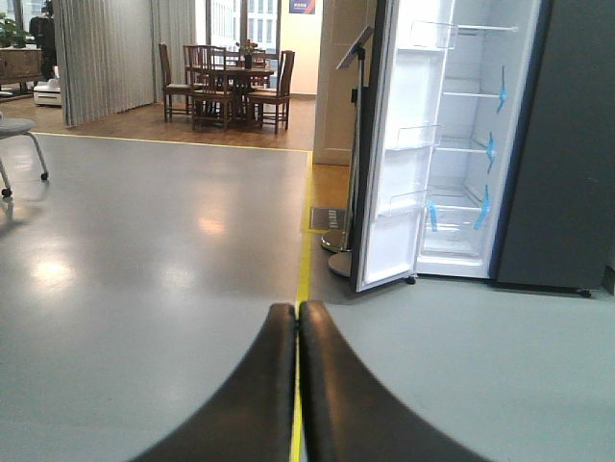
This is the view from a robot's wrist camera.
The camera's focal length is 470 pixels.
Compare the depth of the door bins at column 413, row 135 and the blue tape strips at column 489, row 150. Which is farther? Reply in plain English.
The blue tape strips is the more distant one.
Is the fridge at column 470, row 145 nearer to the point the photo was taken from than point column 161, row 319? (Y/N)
N.
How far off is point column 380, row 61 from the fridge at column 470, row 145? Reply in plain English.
Roughly 1.03 m in a straight line.
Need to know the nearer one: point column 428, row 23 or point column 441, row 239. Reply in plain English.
Looks like point column 428, row 23.
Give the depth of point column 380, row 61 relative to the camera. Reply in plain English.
Roughly 1.73 m.
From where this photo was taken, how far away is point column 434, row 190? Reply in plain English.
Maybe 2.59 m.
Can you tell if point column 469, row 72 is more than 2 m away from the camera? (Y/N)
Y.
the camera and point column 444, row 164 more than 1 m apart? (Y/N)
Y.
